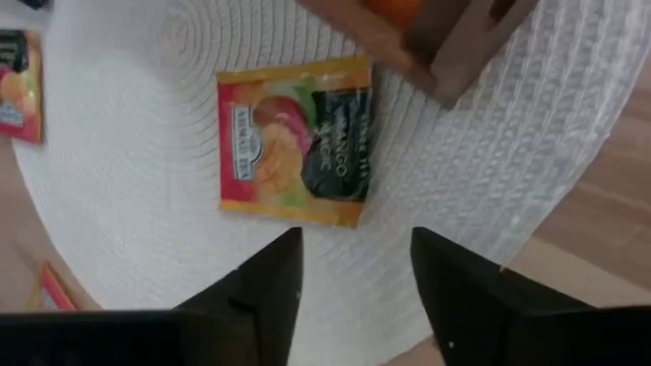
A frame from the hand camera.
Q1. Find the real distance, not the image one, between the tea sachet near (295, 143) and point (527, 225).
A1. about 9.1 cm

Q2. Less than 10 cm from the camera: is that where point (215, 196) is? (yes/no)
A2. no

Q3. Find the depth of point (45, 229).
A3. about 26.5 cm

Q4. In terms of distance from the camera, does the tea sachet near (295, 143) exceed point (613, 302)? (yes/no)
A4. yes

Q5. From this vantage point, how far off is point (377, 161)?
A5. about 12.9 cm

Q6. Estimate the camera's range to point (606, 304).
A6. about 10.2 cm

